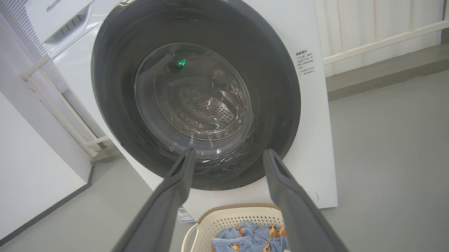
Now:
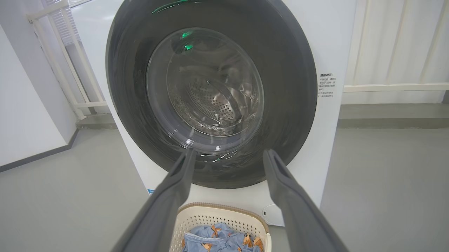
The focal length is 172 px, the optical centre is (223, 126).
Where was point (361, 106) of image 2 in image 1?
[358, 71]
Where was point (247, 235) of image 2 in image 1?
[272, 227]
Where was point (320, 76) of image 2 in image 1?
[295, 55]
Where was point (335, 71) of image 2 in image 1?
[309, 47]
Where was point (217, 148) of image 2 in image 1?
[218, 151]
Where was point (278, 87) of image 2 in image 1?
[258, 78]
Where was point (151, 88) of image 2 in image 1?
[143, 110]
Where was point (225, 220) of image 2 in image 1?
[247, 218]
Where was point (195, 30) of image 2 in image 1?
[167, 46]
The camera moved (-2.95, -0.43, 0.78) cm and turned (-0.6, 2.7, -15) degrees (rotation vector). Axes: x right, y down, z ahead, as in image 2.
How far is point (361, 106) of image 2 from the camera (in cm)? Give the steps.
In image 1: (358, 71)
Lens distortion: too large to triangulate
Depth ≈ 110.3 cm
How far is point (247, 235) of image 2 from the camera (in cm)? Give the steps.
In image 1: (272, 227)
Lens distortion: small
Corrected for the turn = (272, 227) rotated by (0.6, -2.7, 15) degrees = (236, 232)
Parallax in x = 236 - 247 = -11 px
Pixels from centre = 236 - 223 = 13 px
Depth = (focal length × move right - pixels from centre × move ahead) / parallax = (172 × (-2.95) - 13 × 0.78) / (-11) = (-507.4 - 10.14) / (-11) = -517.54 / (-11) = 47.0 cm
